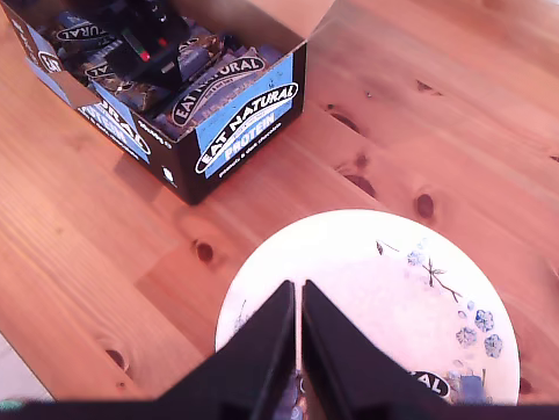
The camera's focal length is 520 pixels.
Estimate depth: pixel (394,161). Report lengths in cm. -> 46.1 centimeters
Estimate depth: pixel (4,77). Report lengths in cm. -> 51.5 centimeters
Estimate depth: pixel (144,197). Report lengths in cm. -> 44.3 centimeters
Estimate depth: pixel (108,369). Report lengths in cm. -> 37.1 centimeters
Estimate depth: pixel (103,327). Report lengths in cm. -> 38.6 centimeters
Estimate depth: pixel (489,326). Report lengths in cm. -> 35.5 centimeters
